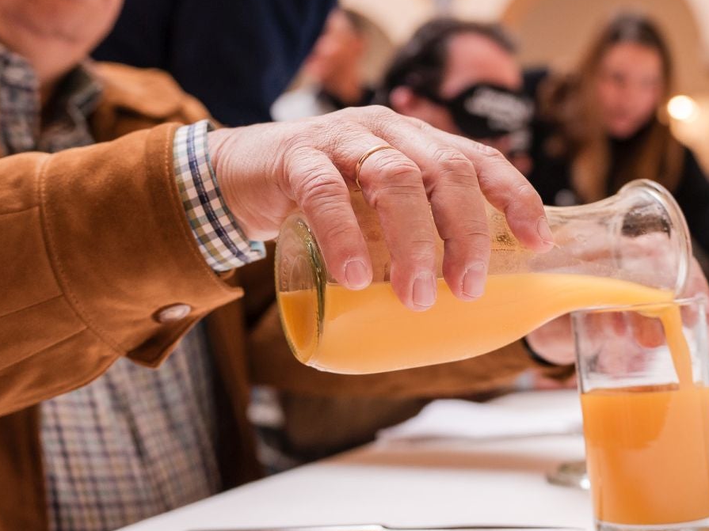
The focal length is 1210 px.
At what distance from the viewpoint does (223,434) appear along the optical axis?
1380 millimetres

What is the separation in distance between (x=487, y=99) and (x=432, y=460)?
138 cm

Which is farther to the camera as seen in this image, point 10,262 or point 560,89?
point 560,89

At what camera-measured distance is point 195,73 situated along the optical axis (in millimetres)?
1984

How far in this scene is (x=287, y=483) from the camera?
3.61 ft

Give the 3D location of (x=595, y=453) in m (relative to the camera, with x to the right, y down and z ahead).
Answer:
(0.15, 0.12, 0.78)

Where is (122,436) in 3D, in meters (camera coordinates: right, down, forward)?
(-0.24, 0.17, 1.27)

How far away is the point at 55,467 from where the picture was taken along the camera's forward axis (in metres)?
1.21

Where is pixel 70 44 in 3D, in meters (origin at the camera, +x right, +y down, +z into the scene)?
(-0.31, -0.24, 1.33)

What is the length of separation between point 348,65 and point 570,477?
299 centimetres

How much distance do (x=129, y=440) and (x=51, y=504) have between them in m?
0.11

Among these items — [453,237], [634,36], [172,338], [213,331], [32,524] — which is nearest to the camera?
[453,237]

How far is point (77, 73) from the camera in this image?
1428mm

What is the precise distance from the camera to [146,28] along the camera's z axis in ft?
6.70

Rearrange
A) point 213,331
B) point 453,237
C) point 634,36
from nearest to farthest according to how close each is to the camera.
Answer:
point 453,237 → point 213,331 → point 634,36

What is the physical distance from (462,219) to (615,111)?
2532mm

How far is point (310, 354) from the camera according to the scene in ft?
2.34

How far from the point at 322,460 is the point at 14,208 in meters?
0.65

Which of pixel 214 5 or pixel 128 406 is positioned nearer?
pixel 128 406

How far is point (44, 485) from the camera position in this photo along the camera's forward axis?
1.12 m

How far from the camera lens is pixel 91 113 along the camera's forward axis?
141 cm

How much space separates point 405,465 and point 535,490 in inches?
8.1

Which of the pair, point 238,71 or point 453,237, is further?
point 238,71
